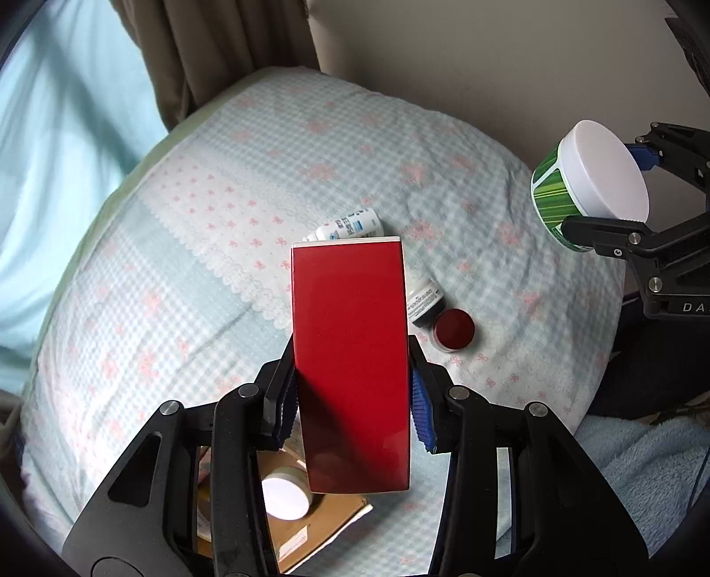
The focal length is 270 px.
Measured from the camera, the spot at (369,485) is 3.4in away.
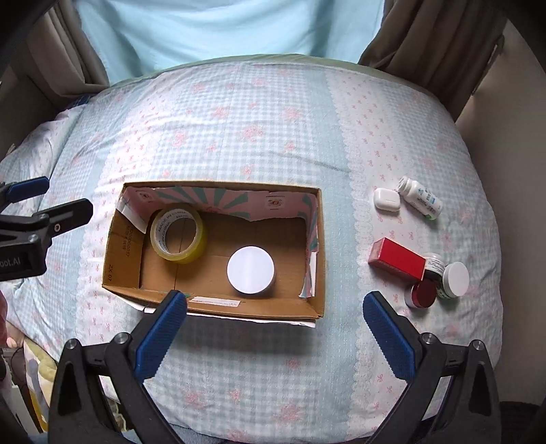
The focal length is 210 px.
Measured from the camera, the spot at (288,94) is 17.7in away.
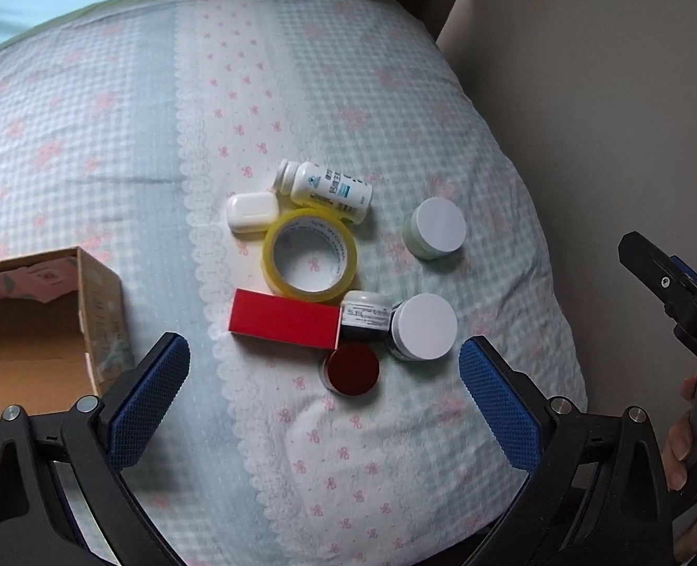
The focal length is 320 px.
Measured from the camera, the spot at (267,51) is 15.0in away.
